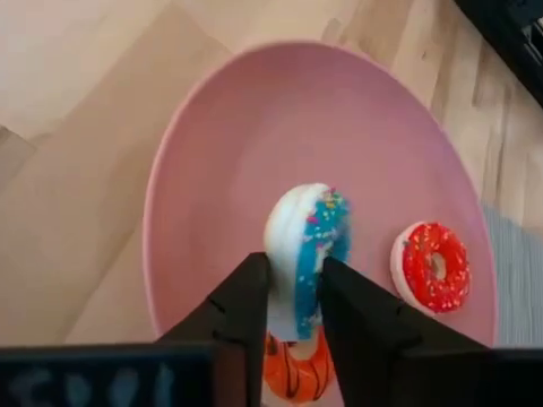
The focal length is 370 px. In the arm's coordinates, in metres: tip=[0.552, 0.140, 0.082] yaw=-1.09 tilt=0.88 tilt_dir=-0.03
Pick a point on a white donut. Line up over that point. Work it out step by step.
White donut: pixel (307, 251)
Where the gripper would land: (223, 294)
Gap right in the image: about -0.004 m
Gap up in the image: about 0.002 m
Image right, in the arm's axes = (cos(yaw), sin(yaw)) = (cos(-1.09), sin(-1.09)) = (0.462, -0.887)
Image up, in the arm's axes = (-sin(yaw), cos(yaw)) = (0.887, 0.462)
Move = gap right * image right + gap up * image up = -0.004 * (0.462, -0.887) + 0.002 * (0.887, 0.462) = (0.000, 0.004) m
Goal = tip + move = (0.552, 0.140) + (0.000, 0.004) = (0.552, 0.144) m
Distance to move = sqrt(0.000^2 + 0.004^2) = 0.004 m
Lined up to begin with (within 0.02 m)? 0.004 < 0.02, so yes
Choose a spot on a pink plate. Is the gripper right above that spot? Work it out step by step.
Pink plate: pixel (227, 170)
Where the gripper would land: (223, 294)
Gap right in the image: about -0.007 m
Gap up in the image: about 0.049 m
Image right, in the arm's axes = (cos(yaw), sin(yaw)) = (cos(-1.09), sin(-1.09)) = (0.462, -0.887)
Image up, in the arm's axes = (-sin(yaw), cos(yaw)) = (0.887, 0.462)
Move = gap right * image right + gap up * image up = -0.007 * (0.462, -0.887) + 0.049 * (0.887, 0.462) = (0.040, 0.029) m
Goal = tip + move = (0.552, 0.140) + (0.040, 0.029) = (0.592, 0.169) m
Distance to move = sqrt(0.040^2 + 0.029^2) = 0.049 m
Lined up (within 0.02 m)? 0.049 >= 0.02, so no
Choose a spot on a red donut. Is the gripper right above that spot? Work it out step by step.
Red donut: pixel (432, 267)
Where the gripper would land: (223, 294)
Gap right in the image: about 0.109 m
Gap up in the image: about 0.019 m
Image right, in the arm's axes = (cos(yaw), sin(yaw)) = (cos(-1.09), sin(-1.09)) = (0.462, -0.887)
Image up, in the arm's axes = (-sin(yaw), cos(yaw)) = (0.887, 0.462)
Move = gap right * image right + gap up * image up = 0.109 * (0.462, -0.887) + 0.019 * (0.887, 0.462) = (0.067, -0.088) m
Goal = tip + move = (0.552, 0.140) + (0.067, -0.088) = (0.619, 0.052) m
Distance to move = sqrt(0.067^2 + (-0.088)^2) = 0.111 m
Lined up (within 0.02 m)? 0.111 >= 0.02, so no
